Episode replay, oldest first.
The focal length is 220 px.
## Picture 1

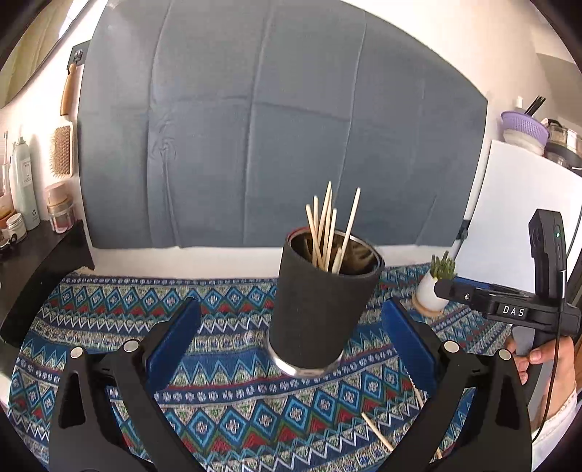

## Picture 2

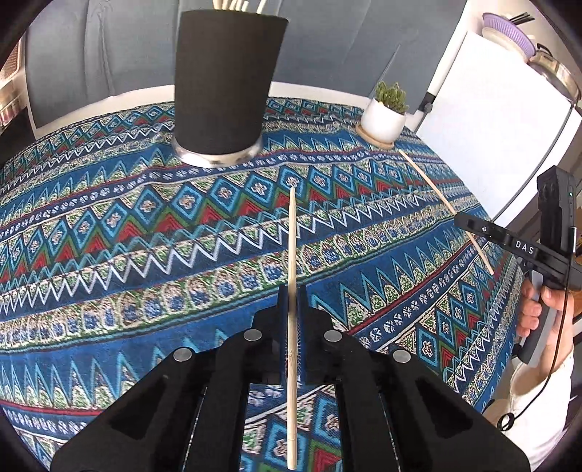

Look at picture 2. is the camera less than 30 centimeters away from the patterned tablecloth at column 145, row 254 Yes
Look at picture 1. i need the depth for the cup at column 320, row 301 Looks like 19.6 centimeters.
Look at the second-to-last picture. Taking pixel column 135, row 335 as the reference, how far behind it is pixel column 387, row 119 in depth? Around 19.1 centimeters deeper.
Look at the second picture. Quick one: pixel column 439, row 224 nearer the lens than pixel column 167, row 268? No
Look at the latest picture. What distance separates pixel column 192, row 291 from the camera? Estimated at 14.3 centimeters.
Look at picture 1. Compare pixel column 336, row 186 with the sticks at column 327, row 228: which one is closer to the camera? Going with the sticks at column 327, row 228.
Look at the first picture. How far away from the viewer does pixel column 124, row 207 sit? 37.3 centimeters from the camera.
